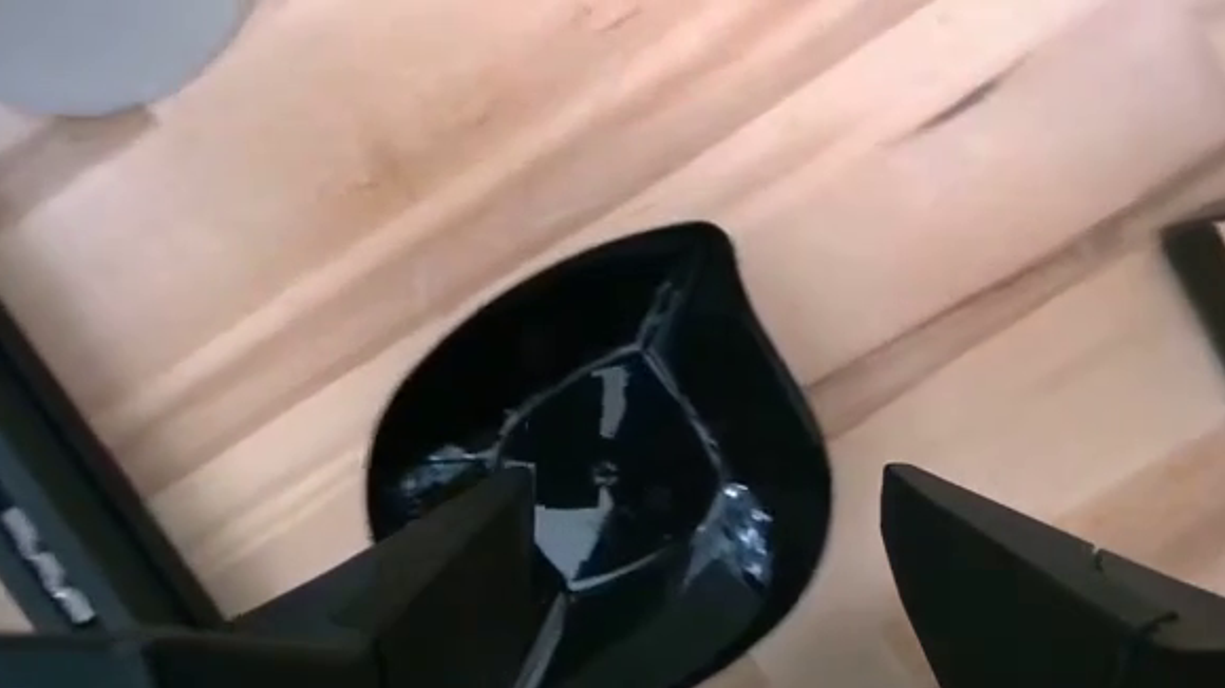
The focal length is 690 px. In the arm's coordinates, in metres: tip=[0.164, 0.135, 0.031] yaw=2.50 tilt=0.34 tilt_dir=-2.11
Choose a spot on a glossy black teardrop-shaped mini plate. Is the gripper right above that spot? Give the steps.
Glossy black teardrop-shaped mini plate: pixel (611, 385)
Going straight down, the gripper lands at: (706, 467)
Gap right in the picture ≈ -0.021 m
Gap up in the picture ≈ 0.018 m
Picture right, in the arm's axes = (cos(yaw), sin(yaw)) = (cos(2.50), sin(2.50)) = (-0.801, 0.598)
Picture up, in the arm's axes = (-sin(yaw), cos(yaw)) = (-0.598, -0.801)
Move = gap right · picture right + gap up · picture up = -0.021 · (-0.801, 0.598) + 0.018 · (-0.598, -0.801) = (0.006, -0.027) m
Target = tip + move = (0.164, 0.135) + (0.006, -0.027) = (0.170, 0.108) m
Distance to move = √(0.006² + (-0.027)²) = 0.028 m
Lined up (within 0.02 m)? 0.028 ≥ 0.02, so no
